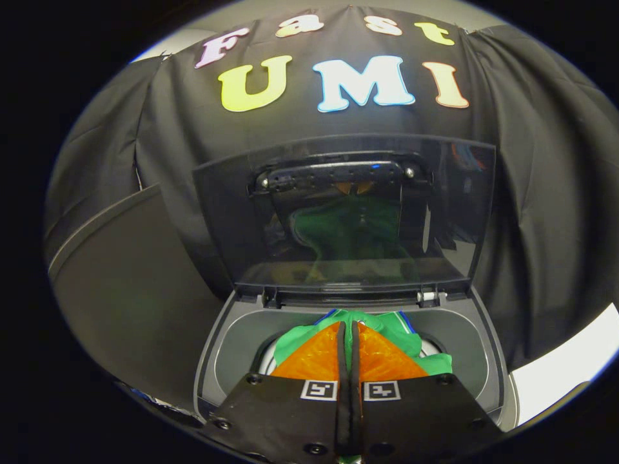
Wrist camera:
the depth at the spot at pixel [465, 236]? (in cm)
19.9 centimetres
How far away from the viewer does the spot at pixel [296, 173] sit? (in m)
0.213 metres
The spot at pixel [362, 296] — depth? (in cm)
26.7 centimetres
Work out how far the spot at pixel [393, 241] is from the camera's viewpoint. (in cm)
22.7 centimetres
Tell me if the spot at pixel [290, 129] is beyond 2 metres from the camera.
no
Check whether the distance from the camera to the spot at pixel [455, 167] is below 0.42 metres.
yes
